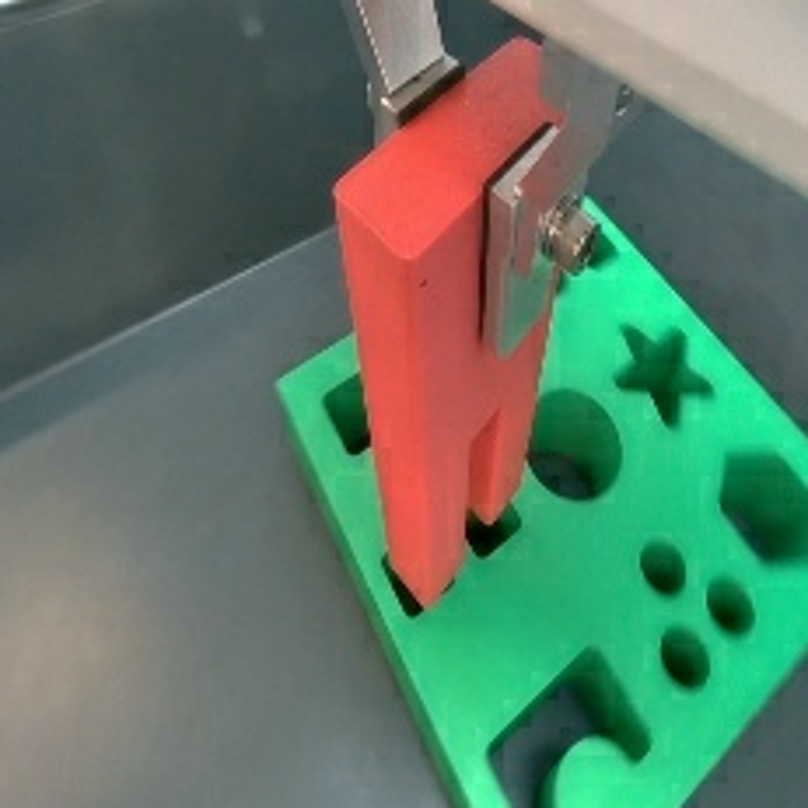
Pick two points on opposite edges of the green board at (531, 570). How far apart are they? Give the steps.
Physical span ≈ 23.6 cm
Opposite edges: (385, 646), (799, 433)
Span in the image = √((799 - 385)² + (646 - 433)²) = 466 px
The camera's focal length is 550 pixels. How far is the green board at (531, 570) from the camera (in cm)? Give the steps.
Distance = focal length × physical span / span in the image = 550 × 23.6 / 466 = 27.9 cm
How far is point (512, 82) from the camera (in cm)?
12.5
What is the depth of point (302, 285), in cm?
39.7
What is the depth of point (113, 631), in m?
0.283
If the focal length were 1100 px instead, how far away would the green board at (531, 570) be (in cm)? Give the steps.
Distance = focal length × physical span / span in the image = 1100 × 23.6 / 466 = 55.7 cm
